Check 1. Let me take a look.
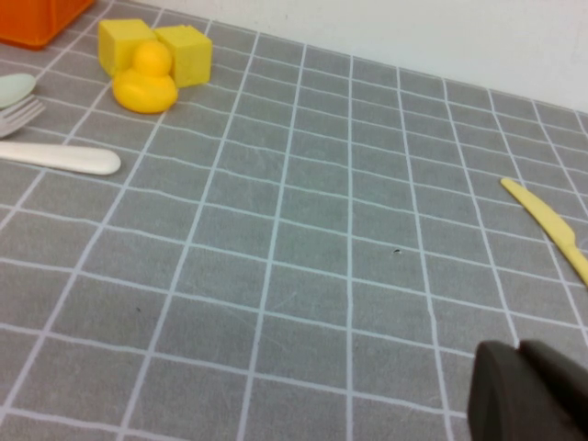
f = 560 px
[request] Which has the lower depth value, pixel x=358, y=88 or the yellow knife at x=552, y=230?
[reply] The yellow knife at x=552, y=230 is nearer.
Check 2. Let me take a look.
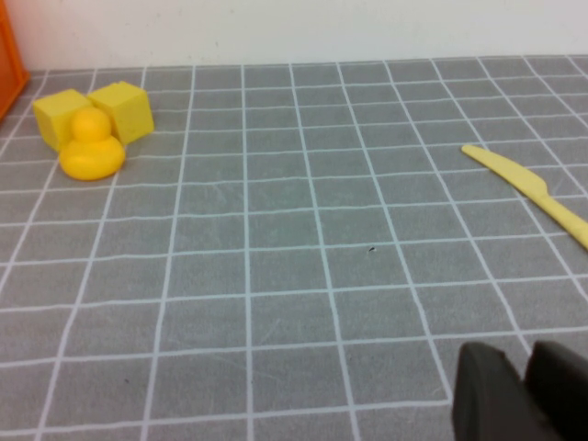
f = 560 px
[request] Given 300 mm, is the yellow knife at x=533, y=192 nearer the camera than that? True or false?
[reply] False.
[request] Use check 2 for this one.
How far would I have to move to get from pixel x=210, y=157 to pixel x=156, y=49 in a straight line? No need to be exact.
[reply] My estimate is 191 mm.
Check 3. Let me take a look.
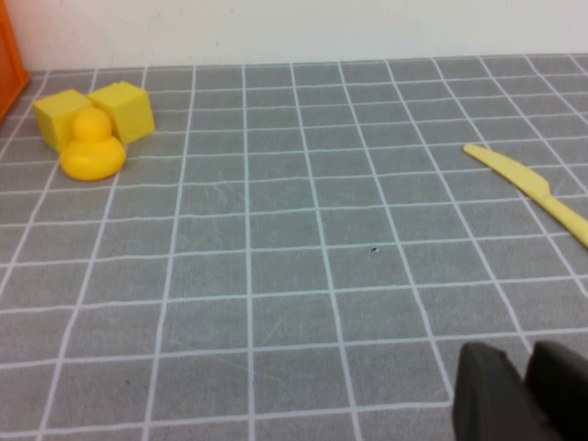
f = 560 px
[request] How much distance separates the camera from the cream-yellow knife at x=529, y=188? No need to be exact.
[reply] Depth: 433 mm.
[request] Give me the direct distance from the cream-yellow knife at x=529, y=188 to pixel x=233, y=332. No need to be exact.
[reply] Around 262 mm, point to point.
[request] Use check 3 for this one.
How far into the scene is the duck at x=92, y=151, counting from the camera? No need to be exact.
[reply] The duck at x=92, y=151 sits about 423 mm away.
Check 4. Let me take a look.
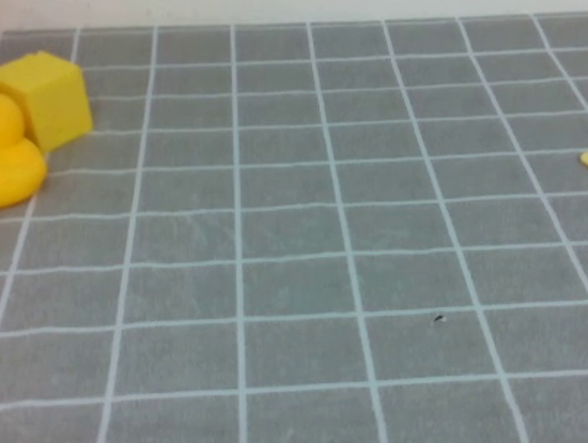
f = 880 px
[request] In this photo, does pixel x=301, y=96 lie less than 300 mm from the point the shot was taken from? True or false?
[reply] False.
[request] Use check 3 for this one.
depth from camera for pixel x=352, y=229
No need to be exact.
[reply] Its depth is about 393 mm.
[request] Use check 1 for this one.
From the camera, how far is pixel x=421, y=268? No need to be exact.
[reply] Looks like 372 mm.
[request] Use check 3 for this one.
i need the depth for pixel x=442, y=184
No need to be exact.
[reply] Somewhere near 439 mm.
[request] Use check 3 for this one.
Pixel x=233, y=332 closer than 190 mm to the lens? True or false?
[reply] False.
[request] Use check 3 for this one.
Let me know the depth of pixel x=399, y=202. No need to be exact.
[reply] 419 mm or so.
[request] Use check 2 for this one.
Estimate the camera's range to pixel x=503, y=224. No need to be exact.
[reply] It's about 403 mm away.
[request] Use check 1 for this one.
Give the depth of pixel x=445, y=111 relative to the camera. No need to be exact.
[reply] It's about 563 mm away.
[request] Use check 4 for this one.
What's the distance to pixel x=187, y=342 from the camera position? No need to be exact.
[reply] Around 360 mm.
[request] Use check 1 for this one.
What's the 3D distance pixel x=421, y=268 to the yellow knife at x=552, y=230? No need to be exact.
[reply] That's roughly 138 mm.
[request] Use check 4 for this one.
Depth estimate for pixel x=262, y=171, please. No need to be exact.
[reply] 470 mm or so.
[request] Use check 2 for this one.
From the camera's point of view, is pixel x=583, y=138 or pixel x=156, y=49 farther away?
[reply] The farther one is pixel x=156, y=49.
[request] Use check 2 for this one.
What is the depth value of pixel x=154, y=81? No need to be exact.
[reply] It's roughly 571 mm from the lens.
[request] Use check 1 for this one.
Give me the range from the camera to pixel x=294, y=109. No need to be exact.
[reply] The camera is 493 mm from pixel x=294, y=109.
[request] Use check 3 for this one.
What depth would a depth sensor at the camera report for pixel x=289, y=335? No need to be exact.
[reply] Somewhere near 318 mm.
